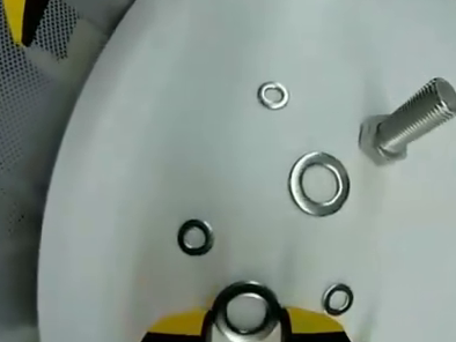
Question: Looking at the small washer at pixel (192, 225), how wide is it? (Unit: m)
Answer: ~0.02 m

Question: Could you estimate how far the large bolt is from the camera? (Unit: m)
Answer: ~0.11 m

